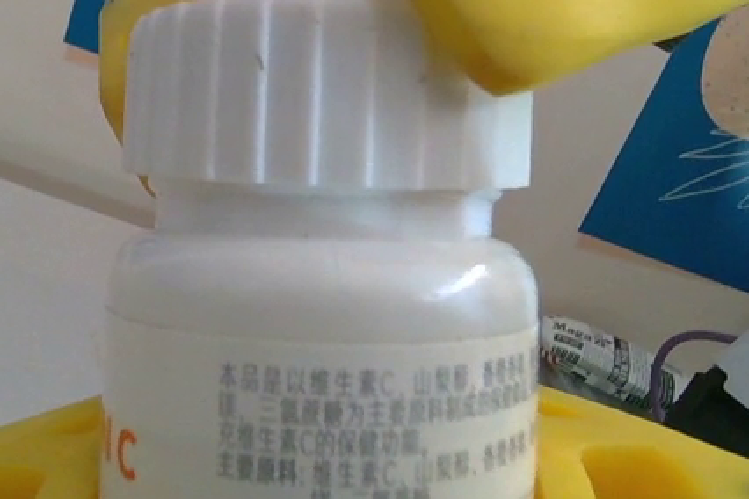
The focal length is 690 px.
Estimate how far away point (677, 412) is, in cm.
41.3
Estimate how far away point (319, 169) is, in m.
0.06
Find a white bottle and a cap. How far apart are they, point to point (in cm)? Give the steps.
White bottle: at (320, 389), depth ≈ 5.5 cm
Cap: at (320, 92), depth ≈ 5.9 cm
Gap in the image plane ≈ 2.4 cm
Depth gap = 5.9 - 5.5 = 0.4 cm
Straight-line distance = √(gap in the image plane² + depth gap²) = √(2.4² + 0.4²) = 2.4 cm
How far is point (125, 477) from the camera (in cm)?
6.1
